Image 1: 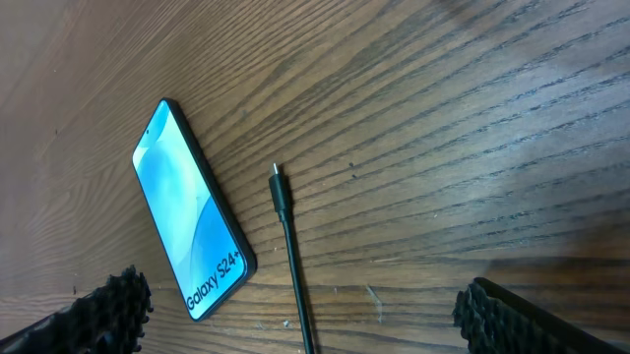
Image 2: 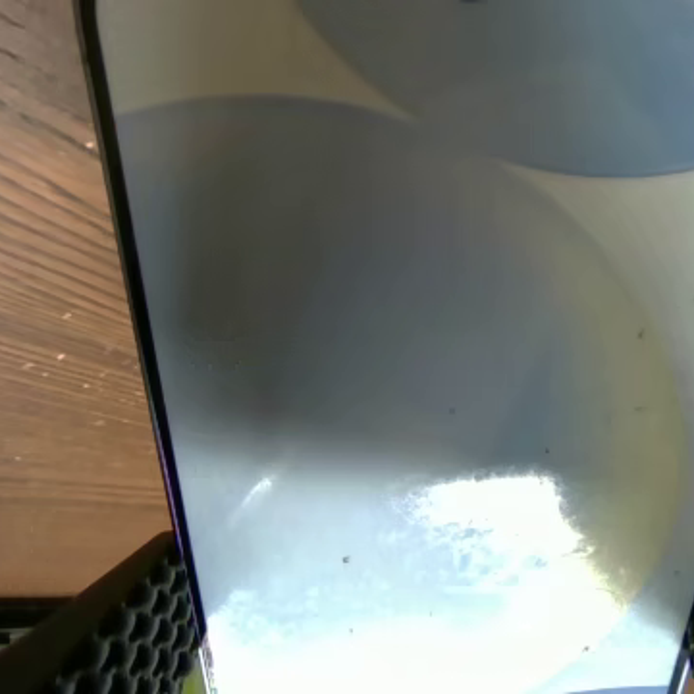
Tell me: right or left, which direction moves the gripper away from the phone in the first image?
right
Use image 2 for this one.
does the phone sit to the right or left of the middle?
right
